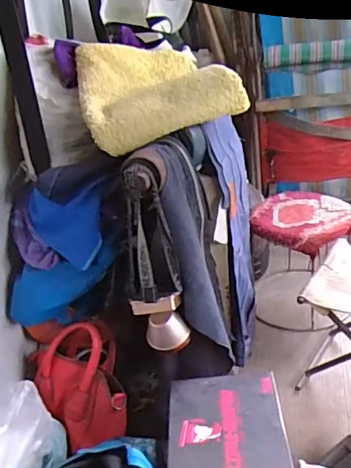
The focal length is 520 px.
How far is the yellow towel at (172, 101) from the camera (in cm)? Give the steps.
Endpoints: (79, 99), (249, 99)
Actual span ≈ 29.4 cm
Apparent span = 249 - 79 = 170 px
Depth = focal length × actual span / apparent span = 520 × 29.4 / 170 = 89.9 cm
